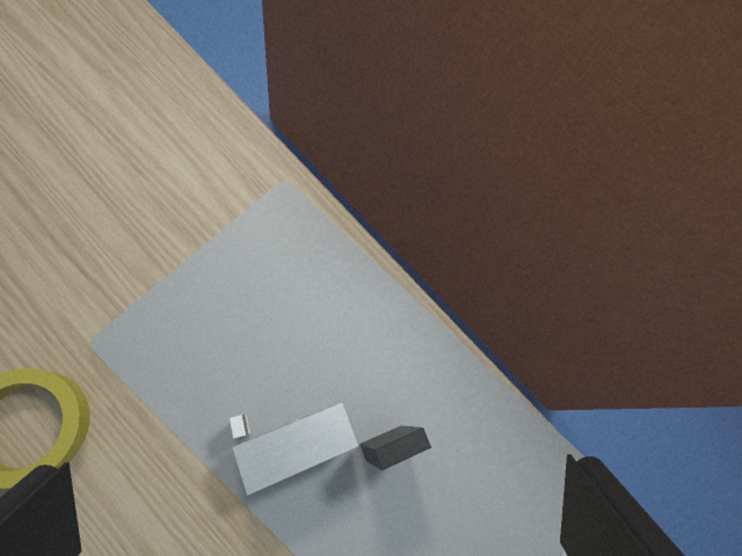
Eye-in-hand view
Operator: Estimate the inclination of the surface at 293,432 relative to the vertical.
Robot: 90 degrees
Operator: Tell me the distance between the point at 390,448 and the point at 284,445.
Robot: 95 millimeters
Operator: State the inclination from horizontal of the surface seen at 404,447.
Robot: 0 degrees
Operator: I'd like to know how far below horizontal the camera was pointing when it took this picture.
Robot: 71 degrees
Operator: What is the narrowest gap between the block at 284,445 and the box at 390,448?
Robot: 10 millimeters
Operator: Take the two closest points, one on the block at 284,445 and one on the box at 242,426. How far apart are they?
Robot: 5 millimeters
